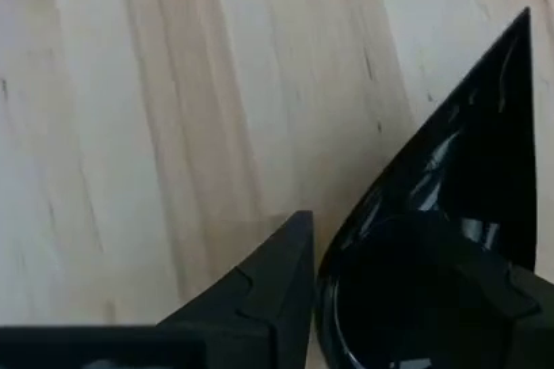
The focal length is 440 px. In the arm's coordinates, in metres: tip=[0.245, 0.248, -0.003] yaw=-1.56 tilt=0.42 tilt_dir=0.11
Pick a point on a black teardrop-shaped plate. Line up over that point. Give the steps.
Black teardrop-shaped plate: pixel (459, 175)
Spot straight below the gripper: (369, 235)
Gap right in the image: about 0.022 m
Gap up in the image: about 0.015 m
Image right, in the arm's axes = (cos(yaw), sin(yaw)) = (cos(-1.56), sin(-1.56)) = (0.011, -1.000)
Image up, in the arm's axes = (-sin(yaw), cos(yaw)) = (1.000, 0.011)
Move = gap right * image right + gap up * image up = 0.022 * (0.011, -1.000) + 0.015 * (1.000, 0.011) = (0.015, -0.022) m
New position = tip + move = (0.245, 0.248) + (0.015, -0.022) = (0.260, 0.226) m
Distance to move = sqrt(0.015^2 + (-0.022)^2) = 0.027 m
Lined up before the move (within 0.02 m)? 0.027 >= 0.02, so no
